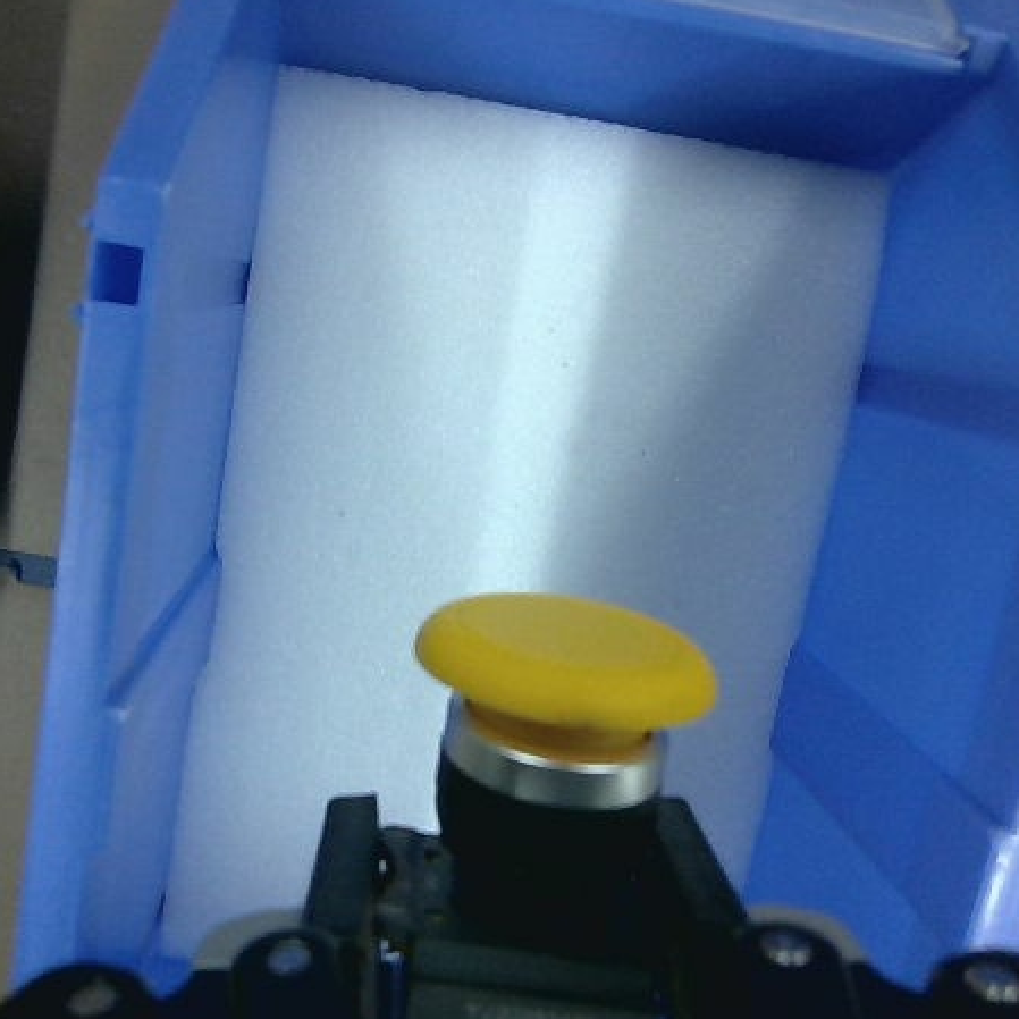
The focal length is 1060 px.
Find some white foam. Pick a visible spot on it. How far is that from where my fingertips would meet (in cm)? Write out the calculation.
Where the fingertips would meet: at (506, 861), depth ~ 16.0 cm
White foam: at (552, 350), depth ~ 29.7 cm
Forward = object depth - fingertip depth = 29.7 - 16.0 = 13.7 cm
Right of the fingertips ~ 2.3 cm
Down from the fingertips ~ -9.4 cm
Straight-line distance = sqrt(forward**2 + right**2 + down**2) = sqrt(13.7**2 + 2.3**2 + (-9.4)**2) = 16.8 cm
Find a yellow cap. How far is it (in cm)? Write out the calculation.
Location: (588, 675)
Edge pixels: (415, 645), (711, 704)
Size in the image = sqrt((711 - 415)**2 + (704 - 645)**2) = 302 px
Actual size ~ 4.3 cm
Distance from the camera = focal length * actual size / size in the image = 1060 * 4.3 / 302 = 15.1 cm
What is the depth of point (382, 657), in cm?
31.0
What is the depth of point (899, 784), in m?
0.253
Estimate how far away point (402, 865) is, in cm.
14.3
